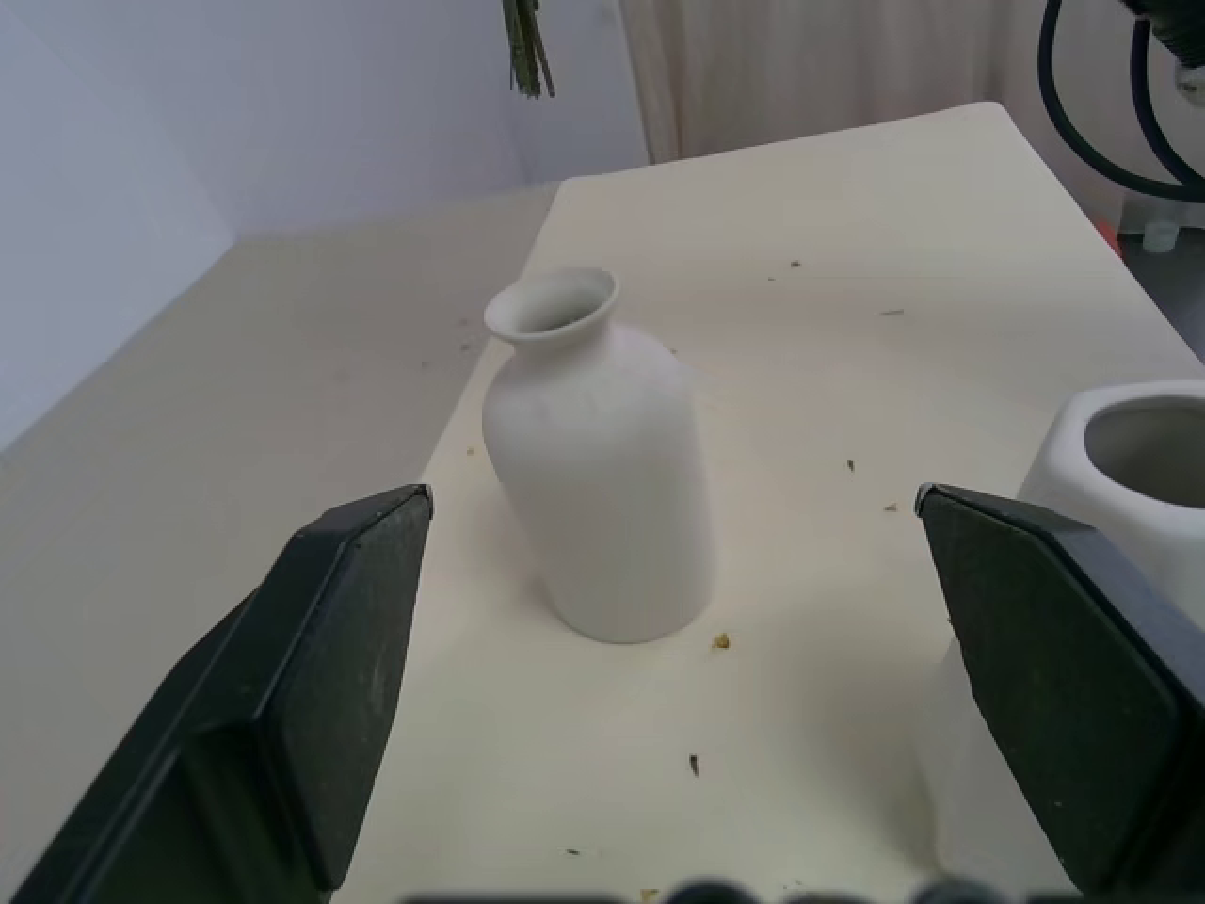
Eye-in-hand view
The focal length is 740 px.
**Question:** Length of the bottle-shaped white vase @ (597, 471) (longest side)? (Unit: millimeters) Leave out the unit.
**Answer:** 150

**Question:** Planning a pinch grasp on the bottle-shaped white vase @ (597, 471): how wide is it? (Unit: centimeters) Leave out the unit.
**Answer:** 7

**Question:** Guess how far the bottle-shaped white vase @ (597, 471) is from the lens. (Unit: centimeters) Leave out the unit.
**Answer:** 25

